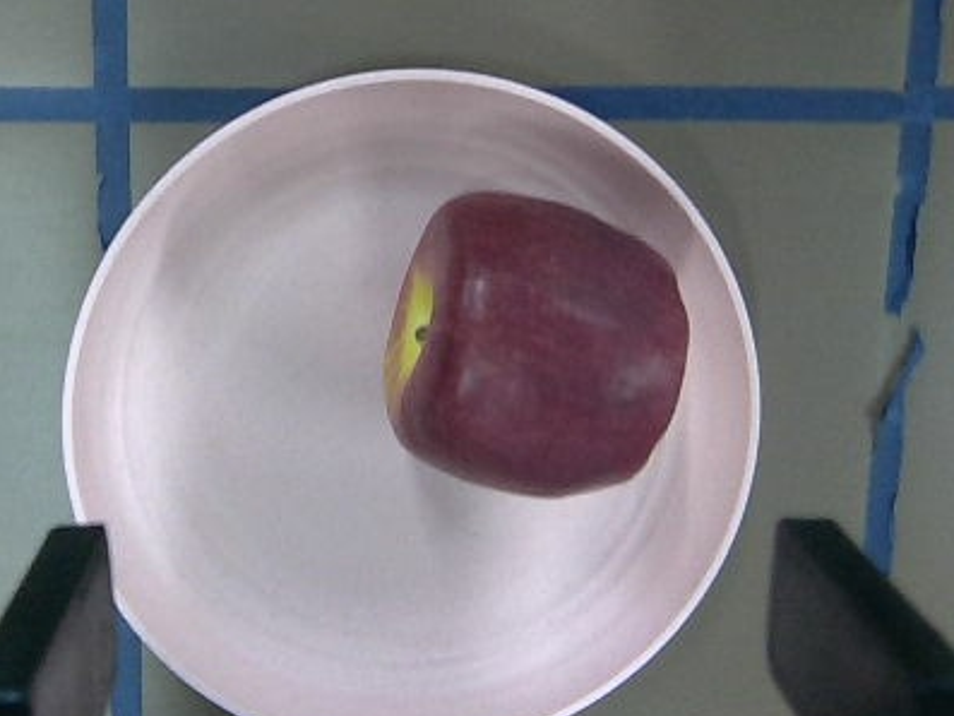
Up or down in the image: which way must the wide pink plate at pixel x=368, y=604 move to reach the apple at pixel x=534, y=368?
Up

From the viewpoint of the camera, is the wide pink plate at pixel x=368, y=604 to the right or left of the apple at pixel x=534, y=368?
Left

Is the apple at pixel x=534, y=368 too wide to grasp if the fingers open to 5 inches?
No

